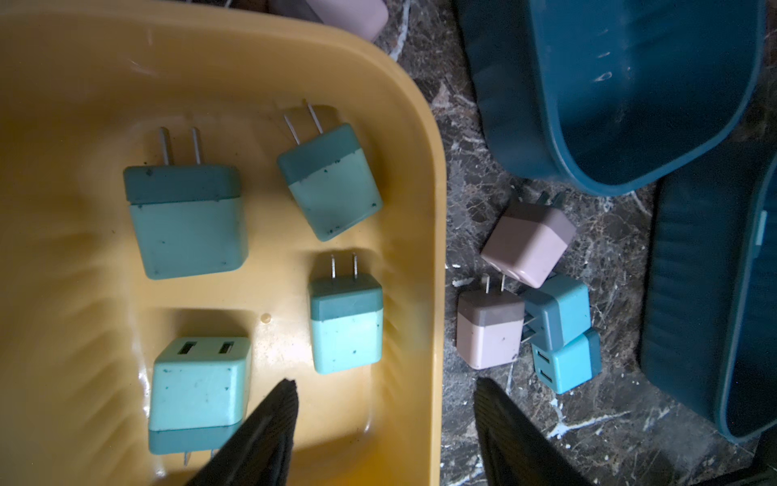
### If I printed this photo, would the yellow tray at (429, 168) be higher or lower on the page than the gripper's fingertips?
The yellow tray at (429, 168) is higher in the photo.

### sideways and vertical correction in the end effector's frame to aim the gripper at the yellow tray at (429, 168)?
It's 1.9 cm to the right and 6.0 cm up.

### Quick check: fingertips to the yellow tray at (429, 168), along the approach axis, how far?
The yellow tray at (429, 168) is 5.3 cm ahead.

